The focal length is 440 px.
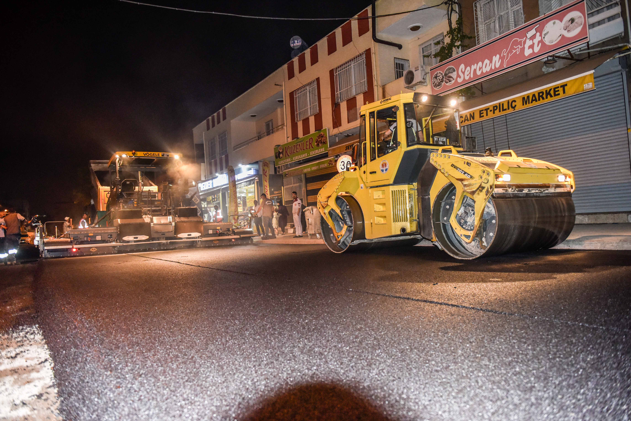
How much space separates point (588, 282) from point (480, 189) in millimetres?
2148

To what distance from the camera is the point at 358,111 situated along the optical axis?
18.6 meters

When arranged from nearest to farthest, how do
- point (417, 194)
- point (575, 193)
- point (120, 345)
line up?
point (120, 345) → point (417, 194) → point (575, 193)

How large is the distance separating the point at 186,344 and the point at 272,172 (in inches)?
941

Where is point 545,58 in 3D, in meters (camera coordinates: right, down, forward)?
(5.85, -3.87, 11.24)

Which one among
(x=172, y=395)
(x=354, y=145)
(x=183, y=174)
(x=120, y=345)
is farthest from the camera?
(x=183, y=174)

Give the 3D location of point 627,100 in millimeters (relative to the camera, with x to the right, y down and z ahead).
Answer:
(7500, -2637, 10609)

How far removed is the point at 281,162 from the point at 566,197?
1799 centimetres

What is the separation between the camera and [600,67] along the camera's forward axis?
1091 centimetres

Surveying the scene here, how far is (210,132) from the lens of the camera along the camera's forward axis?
33531mm

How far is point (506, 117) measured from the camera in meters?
13.6

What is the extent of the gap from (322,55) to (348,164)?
31.2 feet

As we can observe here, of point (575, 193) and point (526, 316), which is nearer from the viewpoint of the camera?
point (526, 316)

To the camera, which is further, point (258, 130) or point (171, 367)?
point (258, 130)

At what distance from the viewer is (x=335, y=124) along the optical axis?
66.5 ft

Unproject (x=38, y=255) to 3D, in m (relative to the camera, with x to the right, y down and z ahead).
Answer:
(-8.54, 1.39, 13.61)

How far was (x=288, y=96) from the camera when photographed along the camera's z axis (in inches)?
931

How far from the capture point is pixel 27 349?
3186mm

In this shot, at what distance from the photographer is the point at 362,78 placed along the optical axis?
18734 millimetres

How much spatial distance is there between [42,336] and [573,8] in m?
11.6

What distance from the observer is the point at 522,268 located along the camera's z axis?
5480mm

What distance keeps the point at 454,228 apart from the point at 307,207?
9.38m

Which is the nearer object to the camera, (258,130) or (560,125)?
(560,125)
